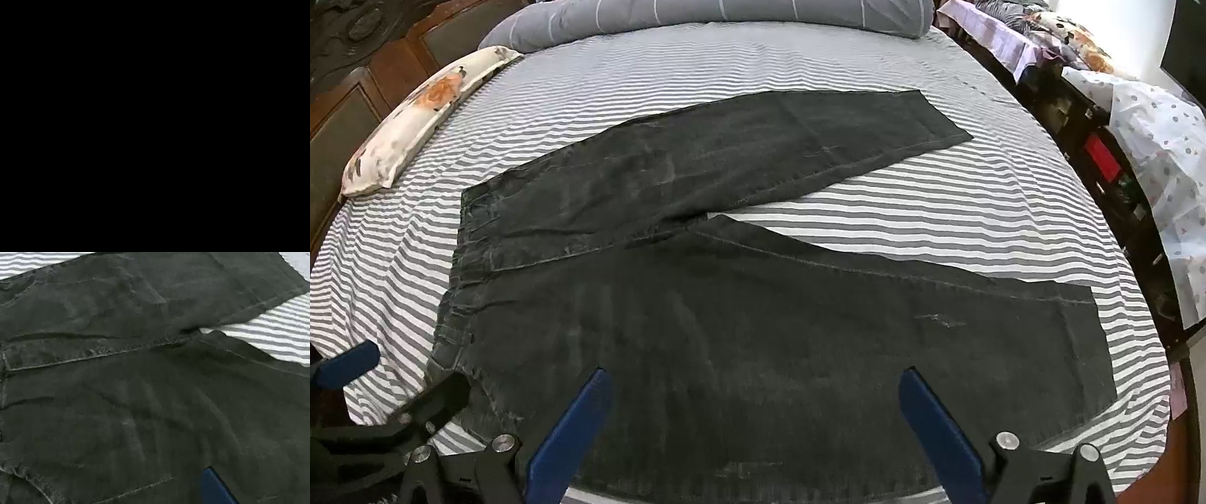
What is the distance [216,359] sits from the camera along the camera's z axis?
0.333 m

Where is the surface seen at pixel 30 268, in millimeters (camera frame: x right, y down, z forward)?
(-205, -195, 388)

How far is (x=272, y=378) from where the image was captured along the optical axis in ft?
1.113

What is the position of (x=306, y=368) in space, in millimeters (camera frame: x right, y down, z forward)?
(249, -17, 372)

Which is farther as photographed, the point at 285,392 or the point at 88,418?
the point at 285,392

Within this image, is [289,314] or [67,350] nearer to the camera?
[67,350]

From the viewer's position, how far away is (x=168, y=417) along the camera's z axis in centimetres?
27.8

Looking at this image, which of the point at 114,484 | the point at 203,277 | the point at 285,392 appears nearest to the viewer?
the point at 114,484

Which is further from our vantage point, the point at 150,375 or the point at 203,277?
the point at 203,277

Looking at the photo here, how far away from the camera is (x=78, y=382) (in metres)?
0.276

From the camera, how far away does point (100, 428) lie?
0.255 m

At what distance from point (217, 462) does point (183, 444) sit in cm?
4.2

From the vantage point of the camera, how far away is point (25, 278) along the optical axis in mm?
363

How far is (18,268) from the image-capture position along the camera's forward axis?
384 millimetres

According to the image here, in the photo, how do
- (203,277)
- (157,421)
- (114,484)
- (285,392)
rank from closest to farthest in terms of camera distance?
(114,484) < (157,421) < (285,392) < (203,277)

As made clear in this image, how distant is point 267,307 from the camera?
1.452ft

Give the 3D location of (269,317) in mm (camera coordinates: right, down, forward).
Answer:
(208, -106, 428)

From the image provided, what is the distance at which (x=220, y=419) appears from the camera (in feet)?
0.951

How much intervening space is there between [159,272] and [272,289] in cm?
25.0

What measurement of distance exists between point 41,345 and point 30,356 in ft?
0.065

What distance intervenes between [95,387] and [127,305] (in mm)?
144

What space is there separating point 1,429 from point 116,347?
0.164 metres

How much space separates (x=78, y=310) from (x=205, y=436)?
230 millimetres
